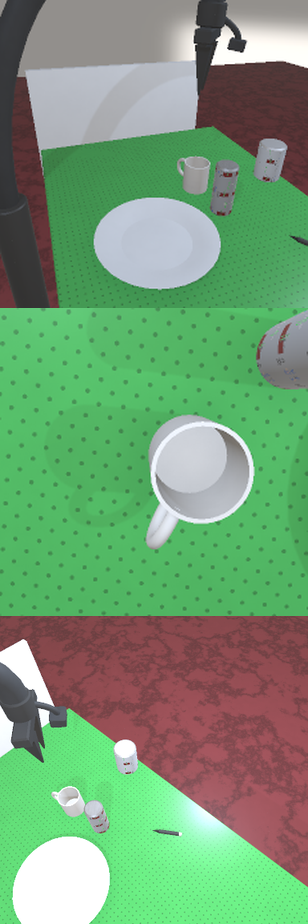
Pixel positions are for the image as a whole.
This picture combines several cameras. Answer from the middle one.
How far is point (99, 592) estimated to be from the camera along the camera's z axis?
385mm

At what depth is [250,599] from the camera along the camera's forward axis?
390mm

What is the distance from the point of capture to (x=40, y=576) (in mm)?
381

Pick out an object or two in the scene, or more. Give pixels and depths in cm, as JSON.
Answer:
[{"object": "mug", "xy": [196, 474], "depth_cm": 36.7}]

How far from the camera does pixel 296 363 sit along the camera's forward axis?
26.9cm

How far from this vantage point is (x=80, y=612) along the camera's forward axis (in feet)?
1.271
